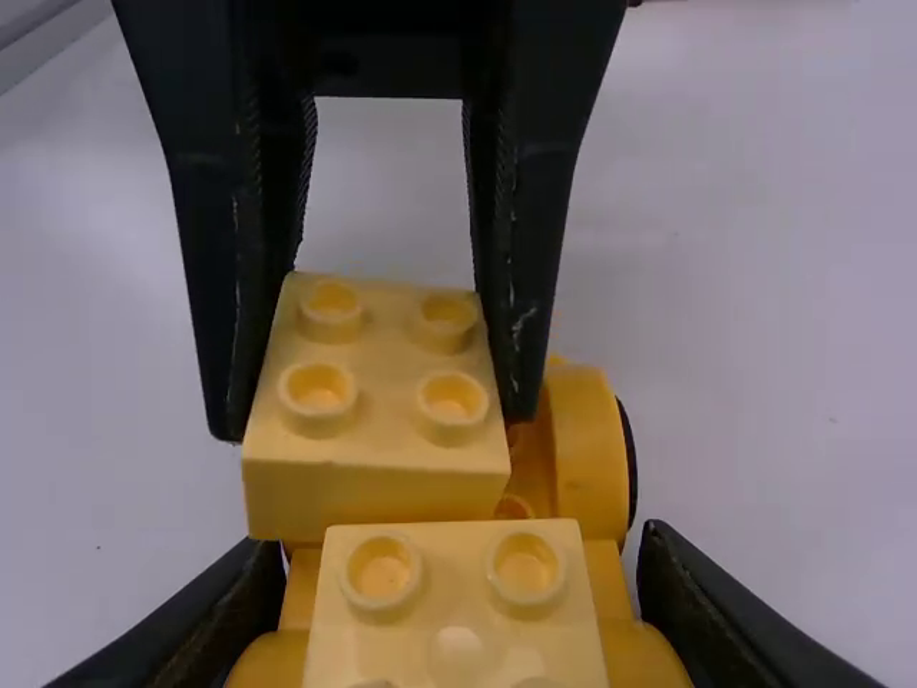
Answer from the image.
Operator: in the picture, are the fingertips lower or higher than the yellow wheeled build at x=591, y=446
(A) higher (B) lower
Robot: B
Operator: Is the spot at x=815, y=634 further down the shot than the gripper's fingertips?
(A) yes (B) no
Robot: A
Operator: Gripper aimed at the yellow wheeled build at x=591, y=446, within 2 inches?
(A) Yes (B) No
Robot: A
